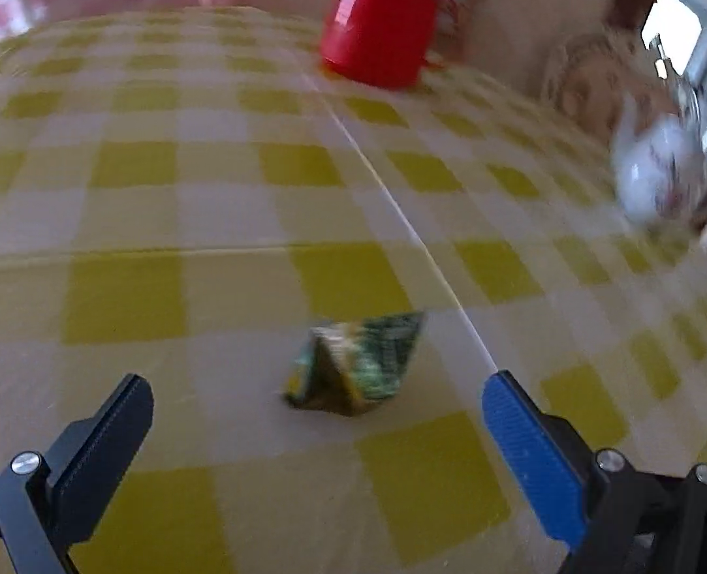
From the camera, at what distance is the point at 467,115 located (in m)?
0.477

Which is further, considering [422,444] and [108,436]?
[422,444]

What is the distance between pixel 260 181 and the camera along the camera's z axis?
0.812ft

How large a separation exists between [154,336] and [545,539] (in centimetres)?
19.4

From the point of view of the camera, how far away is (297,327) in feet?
0.592

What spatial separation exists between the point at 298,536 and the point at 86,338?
0.376ft

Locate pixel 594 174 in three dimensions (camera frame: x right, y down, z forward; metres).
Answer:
(0.360, -0.159, 0.502)

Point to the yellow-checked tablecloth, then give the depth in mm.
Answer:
[164, 293], 169 mm

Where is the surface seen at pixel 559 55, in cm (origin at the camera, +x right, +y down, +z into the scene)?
(66.6, -70.6, 98.5)

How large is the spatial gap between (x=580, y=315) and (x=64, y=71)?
0.525 metres

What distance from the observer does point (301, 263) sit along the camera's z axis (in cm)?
20.9

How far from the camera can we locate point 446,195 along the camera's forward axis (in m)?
0.307

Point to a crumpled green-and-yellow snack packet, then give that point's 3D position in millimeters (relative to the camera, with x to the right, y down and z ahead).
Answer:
(352, 366), at (0, 29, 143)

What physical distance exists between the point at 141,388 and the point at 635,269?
42.6 centimetres

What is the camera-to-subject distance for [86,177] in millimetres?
202

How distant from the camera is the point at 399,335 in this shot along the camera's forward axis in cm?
15.6

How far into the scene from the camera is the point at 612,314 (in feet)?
0.888

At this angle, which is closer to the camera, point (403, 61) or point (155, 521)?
point (155, 521)

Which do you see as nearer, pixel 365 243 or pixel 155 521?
pixel 155 521
